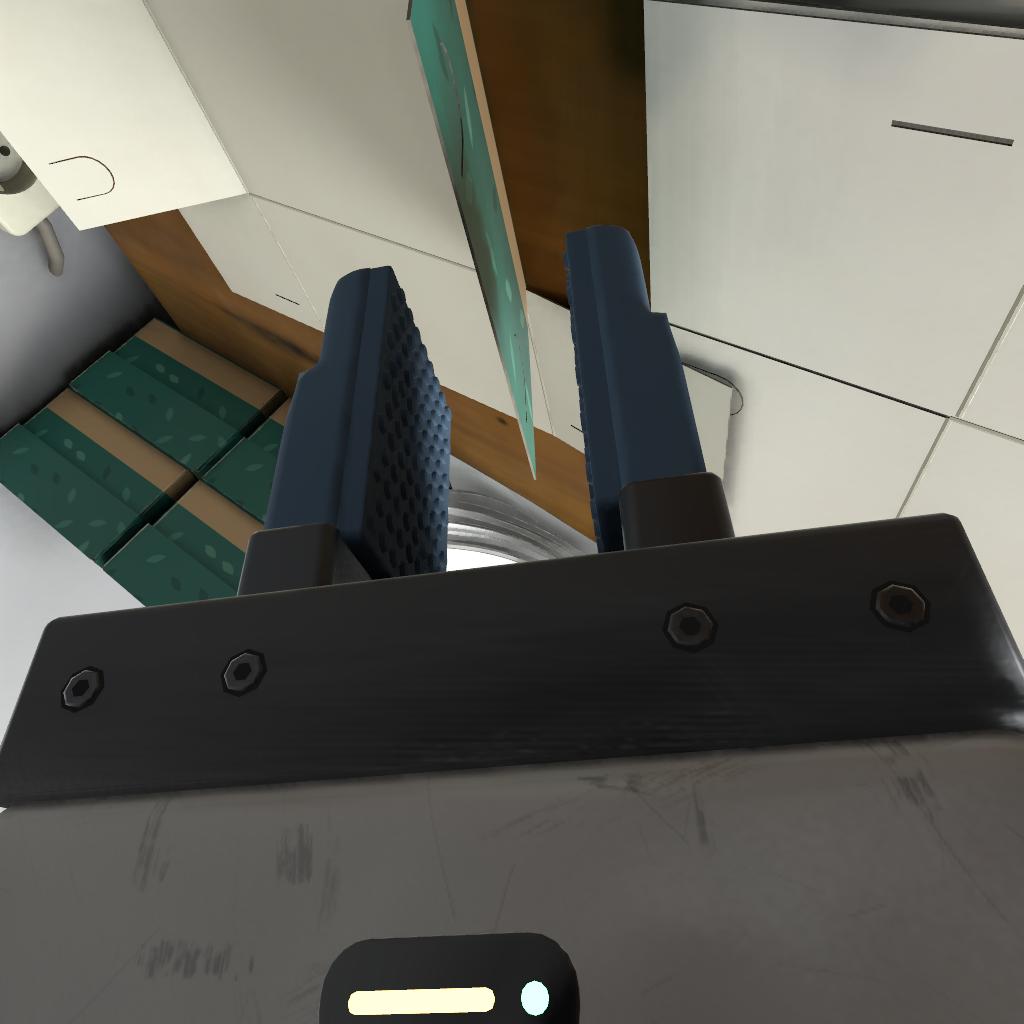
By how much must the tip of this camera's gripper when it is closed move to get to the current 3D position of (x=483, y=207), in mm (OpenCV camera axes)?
(-4, -29, 12)

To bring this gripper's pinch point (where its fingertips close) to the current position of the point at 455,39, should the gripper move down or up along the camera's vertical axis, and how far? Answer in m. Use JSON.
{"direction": "up", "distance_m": 0.056}

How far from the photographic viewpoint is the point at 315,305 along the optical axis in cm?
32.2

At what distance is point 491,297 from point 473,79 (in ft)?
0.17

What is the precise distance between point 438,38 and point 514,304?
70 millimetres

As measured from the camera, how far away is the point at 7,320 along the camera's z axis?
1.477ft

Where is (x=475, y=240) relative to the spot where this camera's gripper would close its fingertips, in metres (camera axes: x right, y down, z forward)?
(-0.004, -0.016, -0.004)

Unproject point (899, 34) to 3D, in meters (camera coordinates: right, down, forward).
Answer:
(0.059, -0.072, 0.106)

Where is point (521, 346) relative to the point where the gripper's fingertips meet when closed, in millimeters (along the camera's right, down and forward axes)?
(5, -10, 53)

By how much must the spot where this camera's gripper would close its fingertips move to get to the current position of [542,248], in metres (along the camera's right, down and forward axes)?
(0.011, -0.043, 0.073)

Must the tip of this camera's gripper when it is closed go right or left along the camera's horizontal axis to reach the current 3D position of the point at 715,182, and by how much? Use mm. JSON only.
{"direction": "right", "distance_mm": 44}

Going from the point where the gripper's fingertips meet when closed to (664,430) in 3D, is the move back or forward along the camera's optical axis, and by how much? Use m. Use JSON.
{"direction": "back", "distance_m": 0.044}

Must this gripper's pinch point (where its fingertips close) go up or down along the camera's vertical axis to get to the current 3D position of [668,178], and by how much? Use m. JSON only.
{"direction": "up", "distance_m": 0.039}

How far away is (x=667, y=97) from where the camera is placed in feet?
0.45

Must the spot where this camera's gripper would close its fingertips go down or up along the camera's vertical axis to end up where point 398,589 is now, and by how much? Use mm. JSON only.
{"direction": "down", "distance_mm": 40}

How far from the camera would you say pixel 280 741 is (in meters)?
0.07

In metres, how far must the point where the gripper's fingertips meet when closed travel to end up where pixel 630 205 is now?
0.07

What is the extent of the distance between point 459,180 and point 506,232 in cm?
6.7

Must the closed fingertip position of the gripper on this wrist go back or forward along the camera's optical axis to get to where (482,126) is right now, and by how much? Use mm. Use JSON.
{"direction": "forward", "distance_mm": 28}

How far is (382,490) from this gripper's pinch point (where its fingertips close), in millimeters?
46
